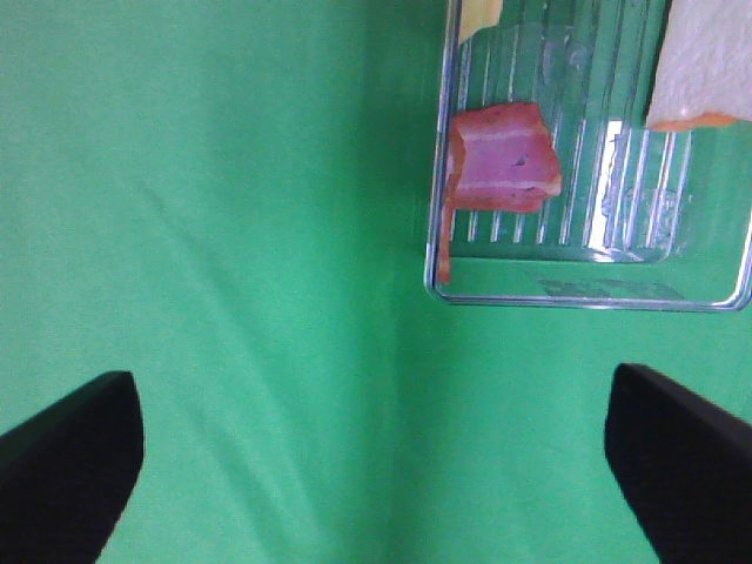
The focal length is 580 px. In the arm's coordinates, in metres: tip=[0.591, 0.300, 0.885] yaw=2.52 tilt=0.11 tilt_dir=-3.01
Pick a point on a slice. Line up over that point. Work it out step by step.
Slice: pixel (502, 167)
Going straight down, the gripper lands at: (340, 230)
Gap right in the image ≈ 0.073 m
Gap up in the image ≈ 0.030 m
Image right, in the arm's axes = (cos(yaw), sin(yaw)) = (cos(2.52), sin(2.52)) = (-0.813, 0.582)
Image up, in the arm's axes = (-sin(yaw), cos(yaw)) = (-0.582, -0.813)
Move = gap right × image right + gap up × image up = 0.073 × (-0.813, 0.582) + 0.030 × (-0.582, -0.813) = (-0.077, 0.018) m
New position = tip + move = (0.591, 0.300) + (-0.077, 0.018) = (0.514, 0.318) m
Distance to move = √((-0.077)² + 0.018²) = 0.079 m
Already lined up (within 0.02 m)? 0.079 ≥ 0.02, so no
